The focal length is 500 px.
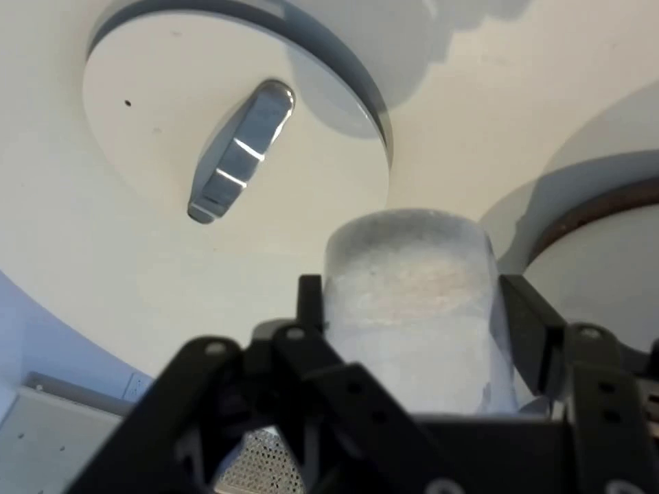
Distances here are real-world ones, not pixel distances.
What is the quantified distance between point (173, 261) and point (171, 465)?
42.7cm

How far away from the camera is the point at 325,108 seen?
0.898 feet

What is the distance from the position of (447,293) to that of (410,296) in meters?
0.01

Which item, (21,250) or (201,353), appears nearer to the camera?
(201,353)

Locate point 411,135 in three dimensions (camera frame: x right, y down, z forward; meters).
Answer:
(0.048, -0.065, 0.296)

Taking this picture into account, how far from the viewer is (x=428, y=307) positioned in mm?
155

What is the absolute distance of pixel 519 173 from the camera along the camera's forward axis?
11.83 inches

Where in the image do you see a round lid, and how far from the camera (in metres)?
(147,158), 0.344 metres

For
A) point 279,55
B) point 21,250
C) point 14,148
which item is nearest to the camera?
point 279,55

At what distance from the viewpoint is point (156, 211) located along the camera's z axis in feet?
1.38

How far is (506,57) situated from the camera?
0.803ft

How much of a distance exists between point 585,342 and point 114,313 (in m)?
0.62

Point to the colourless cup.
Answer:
(408, 356)

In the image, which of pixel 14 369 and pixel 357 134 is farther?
pixel 14 369

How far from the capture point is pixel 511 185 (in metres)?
0.31

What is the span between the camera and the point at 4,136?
15.17 inches

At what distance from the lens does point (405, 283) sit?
157 mm

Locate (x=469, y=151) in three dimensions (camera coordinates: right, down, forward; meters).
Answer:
(0.081, -0.056, 0.295)

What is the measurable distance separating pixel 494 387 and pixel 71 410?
7.300 feet
